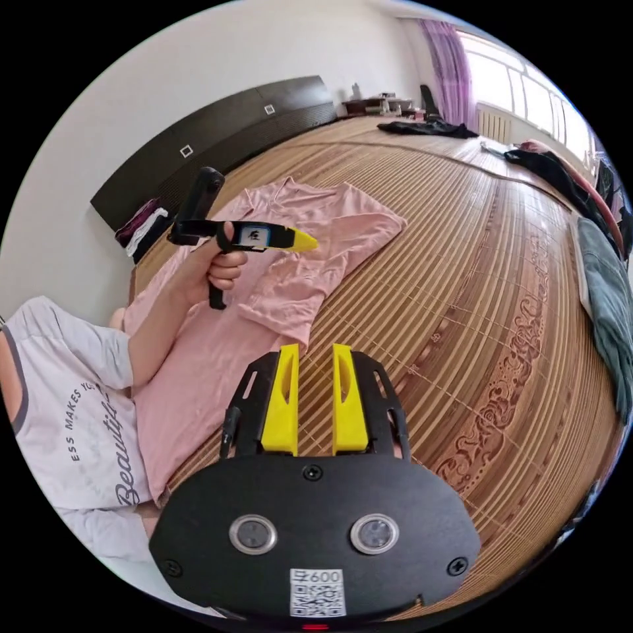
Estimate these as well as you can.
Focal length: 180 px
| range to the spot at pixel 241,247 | 21.5 cm |
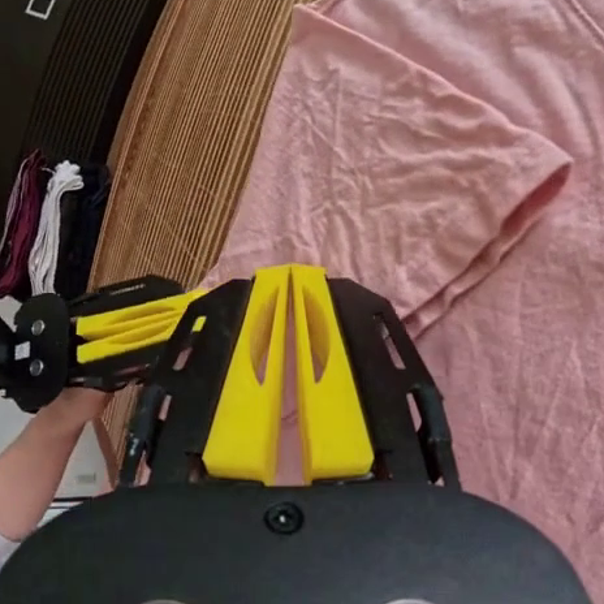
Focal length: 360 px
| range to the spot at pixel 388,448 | 6.7 cm |
